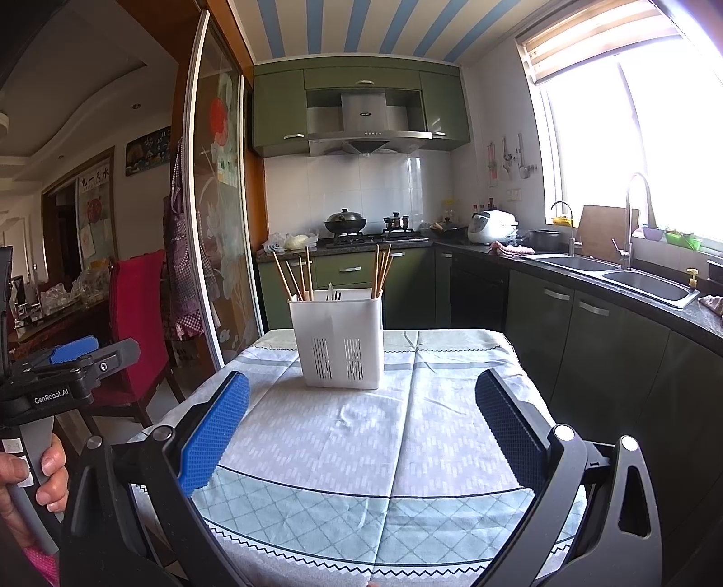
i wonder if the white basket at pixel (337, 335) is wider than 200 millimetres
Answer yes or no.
no
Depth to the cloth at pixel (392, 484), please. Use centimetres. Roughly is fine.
~26 centimetres
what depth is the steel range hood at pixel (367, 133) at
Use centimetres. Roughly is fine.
~181 centimetres
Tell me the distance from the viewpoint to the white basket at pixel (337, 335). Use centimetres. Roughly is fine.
~43 centimetres
